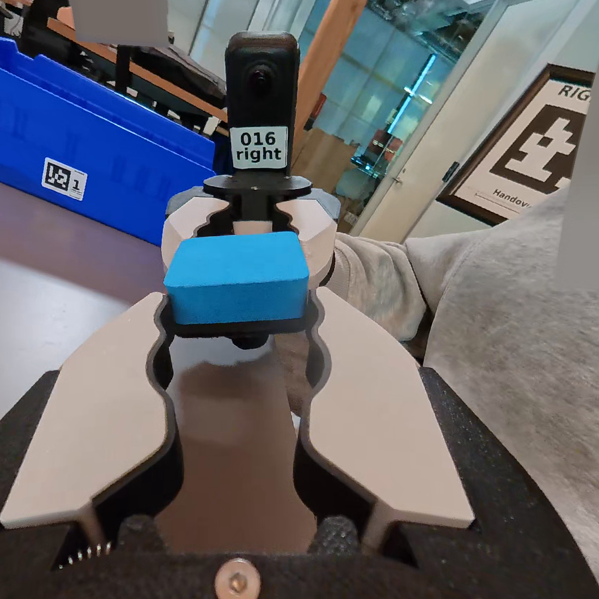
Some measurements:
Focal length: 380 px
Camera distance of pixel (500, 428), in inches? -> ~11.3 inches
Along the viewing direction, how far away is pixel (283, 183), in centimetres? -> ~26.2 centimetres
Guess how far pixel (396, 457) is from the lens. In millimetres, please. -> ~73 millimetres
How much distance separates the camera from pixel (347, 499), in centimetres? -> ~6.7 centimetres
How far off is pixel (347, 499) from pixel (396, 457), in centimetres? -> ~1.2 centimetres
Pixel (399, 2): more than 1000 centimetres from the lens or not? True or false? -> false
